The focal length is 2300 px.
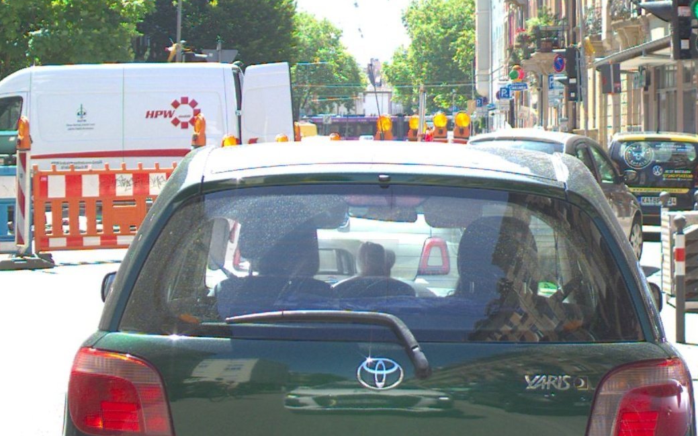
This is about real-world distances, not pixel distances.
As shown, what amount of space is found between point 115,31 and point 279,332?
41884 millimetres

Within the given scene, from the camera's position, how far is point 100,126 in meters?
38.0

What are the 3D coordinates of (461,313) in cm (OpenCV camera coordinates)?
(30, 26, 620)

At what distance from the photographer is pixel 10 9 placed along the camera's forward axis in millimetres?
45687

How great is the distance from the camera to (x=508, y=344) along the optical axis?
5.39 metres

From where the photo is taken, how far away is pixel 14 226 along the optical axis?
1230 inches

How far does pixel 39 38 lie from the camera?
1836 inches

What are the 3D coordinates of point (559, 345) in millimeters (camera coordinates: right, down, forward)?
(491, 295, 5353)

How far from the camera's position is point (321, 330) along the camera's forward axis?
5.57 meters

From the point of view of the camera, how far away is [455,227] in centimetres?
717

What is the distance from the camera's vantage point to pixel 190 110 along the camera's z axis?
37.9 metres

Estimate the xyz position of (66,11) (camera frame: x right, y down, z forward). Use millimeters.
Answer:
(-5965, -4327, 48695)

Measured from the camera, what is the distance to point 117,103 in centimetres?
3805
